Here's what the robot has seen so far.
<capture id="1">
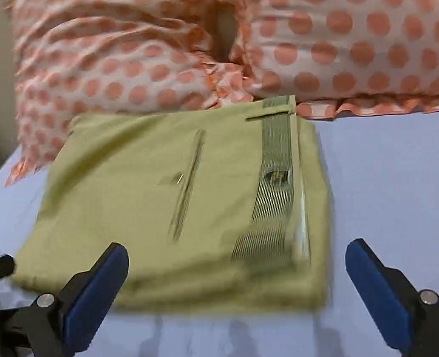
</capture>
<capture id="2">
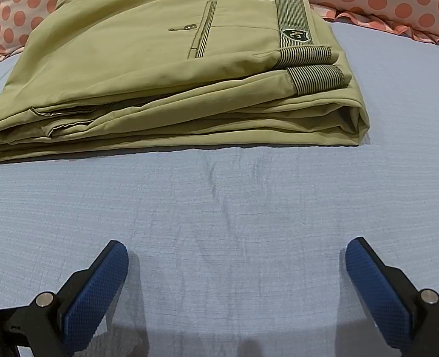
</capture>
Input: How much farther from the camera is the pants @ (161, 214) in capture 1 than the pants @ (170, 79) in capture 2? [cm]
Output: 7.8
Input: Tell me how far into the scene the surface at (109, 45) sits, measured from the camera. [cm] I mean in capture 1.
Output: 34.0
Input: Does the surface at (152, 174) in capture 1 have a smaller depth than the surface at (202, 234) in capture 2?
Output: No.
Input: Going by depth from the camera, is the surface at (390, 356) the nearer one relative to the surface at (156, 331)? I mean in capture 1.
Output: Yes.
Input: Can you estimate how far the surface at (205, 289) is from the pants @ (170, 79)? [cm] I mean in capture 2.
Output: 10.9
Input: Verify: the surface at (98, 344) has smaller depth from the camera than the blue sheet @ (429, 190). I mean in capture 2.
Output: Yes.
